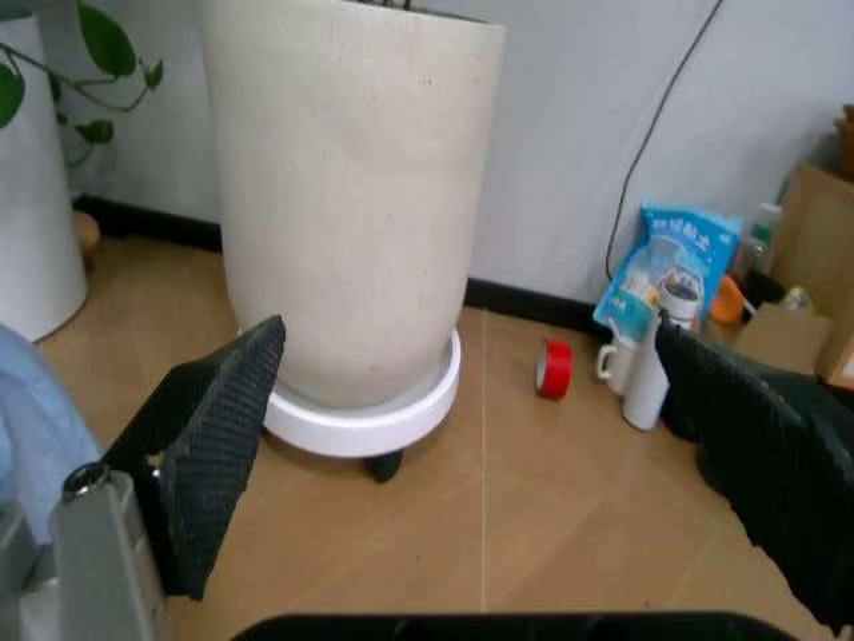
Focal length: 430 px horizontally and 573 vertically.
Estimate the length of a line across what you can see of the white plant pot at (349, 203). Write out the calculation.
Actual span ≈ 34.4 cm
Edges: (223, 203), (477, 203)
Span in pixels = 477 − 223 = 254 px
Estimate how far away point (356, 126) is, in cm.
46.7
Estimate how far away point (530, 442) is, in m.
0.813
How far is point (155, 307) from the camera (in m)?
0.950
